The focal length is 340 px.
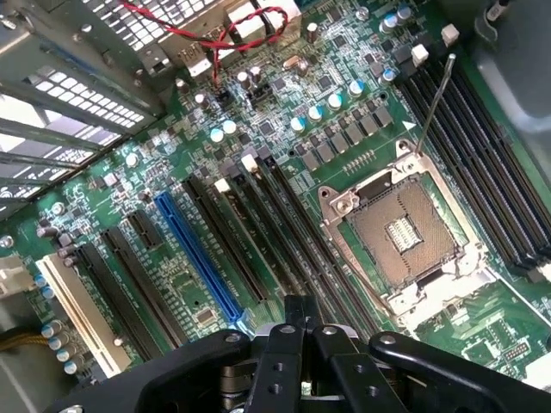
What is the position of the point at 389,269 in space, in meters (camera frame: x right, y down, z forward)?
(0.071, 0.037, 0.211)

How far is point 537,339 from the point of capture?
21.1cm

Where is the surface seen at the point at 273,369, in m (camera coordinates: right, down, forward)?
(0.000, 0.040, 0.086)

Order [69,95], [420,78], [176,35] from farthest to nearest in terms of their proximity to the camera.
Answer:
[420,78] > [176,35] > [69,95]

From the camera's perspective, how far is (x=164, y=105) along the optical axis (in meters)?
0.215

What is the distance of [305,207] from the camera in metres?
0.214

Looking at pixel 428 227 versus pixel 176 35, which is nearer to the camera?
pixel 176 35

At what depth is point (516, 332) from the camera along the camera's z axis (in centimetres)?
21.1

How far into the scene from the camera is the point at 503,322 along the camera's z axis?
0.211 metres

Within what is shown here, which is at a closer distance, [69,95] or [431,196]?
[69,95]

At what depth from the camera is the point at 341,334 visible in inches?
4.46

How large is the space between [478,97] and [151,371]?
22.3 cm

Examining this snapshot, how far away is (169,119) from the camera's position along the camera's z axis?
215mm

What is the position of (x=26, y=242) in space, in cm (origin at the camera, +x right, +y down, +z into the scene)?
(-16.4, 2.1, 22.1)

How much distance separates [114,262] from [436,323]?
0.692 ft

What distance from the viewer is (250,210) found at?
0.699 feet

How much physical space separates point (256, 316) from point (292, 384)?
0.470 ft

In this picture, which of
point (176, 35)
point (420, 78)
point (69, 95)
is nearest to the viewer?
point (69, 95)

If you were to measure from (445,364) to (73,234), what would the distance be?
221 millimetres

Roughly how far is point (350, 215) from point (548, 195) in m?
0.122

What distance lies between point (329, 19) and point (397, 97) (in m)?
0.064

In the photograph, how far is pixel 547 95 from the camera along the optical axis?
17.6cm

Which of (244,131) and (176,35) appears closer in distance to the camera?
(176,35)
